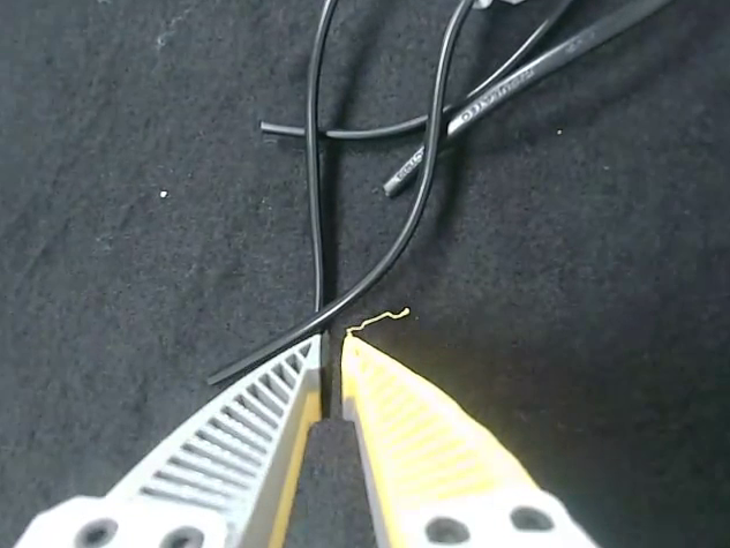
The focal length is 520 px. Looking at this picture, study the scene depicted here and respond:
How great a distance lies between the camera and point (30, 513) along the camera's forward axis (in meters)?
0.176

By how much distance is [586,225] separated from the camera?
137 millimetres

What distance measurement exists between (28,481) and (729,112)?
0.240m

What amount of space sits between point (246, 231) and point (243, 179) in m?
0.017

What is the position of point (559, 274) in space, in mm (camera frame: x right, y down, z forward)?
(51, 0, 137)

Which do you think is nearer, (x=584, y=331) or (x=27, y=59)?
(x=584, y=331)

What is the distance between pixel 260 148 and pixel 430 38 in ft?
0.204

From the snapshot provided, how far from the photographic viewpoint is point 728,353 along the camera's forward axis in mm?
124

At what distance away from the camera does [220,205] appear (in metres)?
0.169

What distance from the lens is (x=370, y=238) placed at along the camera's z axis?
0.154 metres

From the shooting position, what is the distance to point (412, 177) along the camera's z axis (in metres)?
0.151

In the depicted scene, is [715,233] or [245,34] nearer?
[715,233]

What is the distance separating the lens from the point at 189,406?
0.538ft

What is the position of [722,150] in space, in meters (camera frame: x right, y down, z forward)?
(0.089, -0.031, 0.130)

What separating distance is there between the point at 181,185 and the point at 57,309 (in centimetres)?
6.3

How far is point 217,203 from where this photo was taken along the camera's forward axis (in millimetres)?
170

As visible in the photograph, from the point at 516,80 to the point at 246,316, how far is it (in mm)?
102

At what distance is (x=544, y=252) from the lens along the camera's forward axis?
5.47 inches

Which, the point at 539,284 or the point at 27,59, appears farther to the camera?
the point at 27,59

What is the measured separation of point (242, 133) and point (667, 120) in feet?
0.404

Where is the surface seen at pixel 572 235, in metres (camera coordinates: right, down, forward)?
(0.054, -0.010, 0.137)
